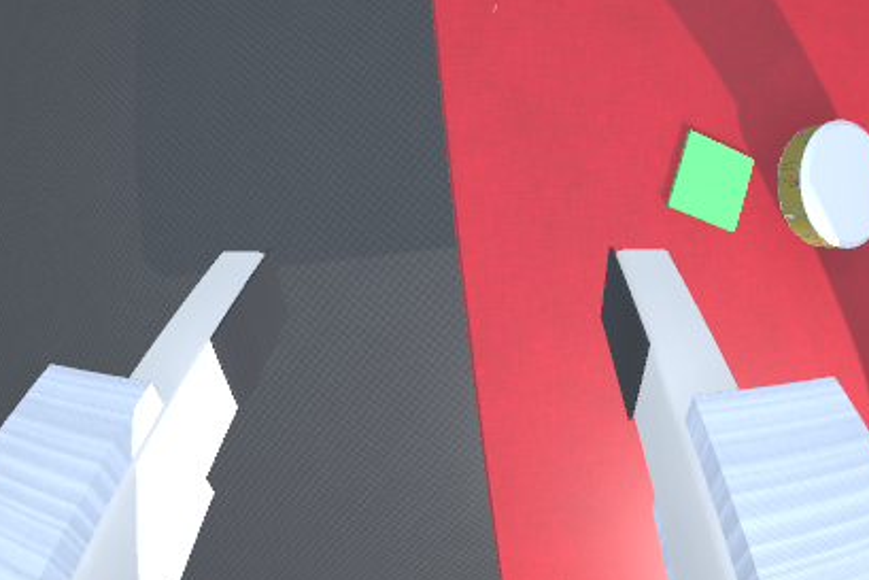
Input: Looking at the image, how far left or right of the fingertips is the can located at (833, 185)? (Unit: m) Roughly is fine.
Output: For the can located at (833, 185): 0.23 meters right.
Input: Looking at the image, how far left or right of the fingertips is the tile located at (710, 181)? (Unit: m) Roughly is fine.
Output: For the tile located at (710, 181): 0.15 meters right.
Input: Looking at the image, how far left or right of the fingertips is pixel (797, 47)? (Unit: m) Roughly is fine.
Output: For pixel (797, 47): 0.23 meters right.
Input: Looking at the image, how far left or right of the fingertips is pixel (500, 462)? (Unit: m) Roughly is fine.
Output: For pixel (500, 462): 0.02 meters right.
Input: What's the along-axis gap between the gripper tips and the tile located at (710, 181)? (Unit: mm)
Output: Roughly 205 millimeters ahead of the tips.
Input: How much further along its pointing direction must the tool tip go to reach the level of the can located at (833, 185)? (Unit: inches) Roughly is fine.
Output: Still 7 inches.
